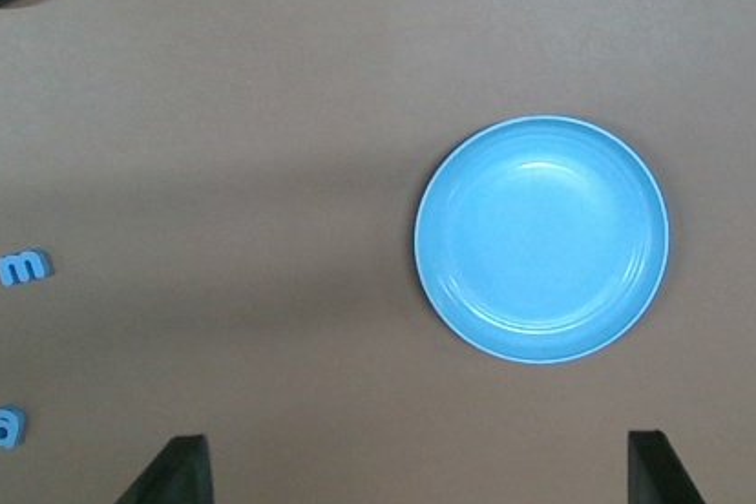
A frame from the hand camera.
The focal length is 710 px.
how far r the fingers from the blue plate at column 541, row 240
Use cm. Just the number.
41.3
